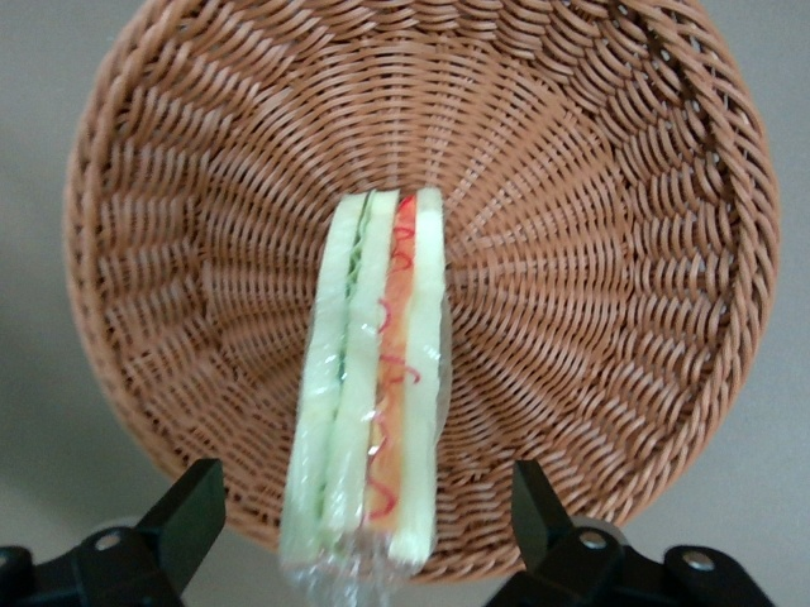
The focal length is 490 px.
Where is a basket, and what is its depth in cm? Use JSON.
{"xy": [586, 133], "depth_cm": 22.1}
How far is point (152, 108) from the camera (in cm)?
20.2
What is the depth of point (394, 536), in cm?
15.5
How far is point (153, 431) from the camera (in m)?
0.23
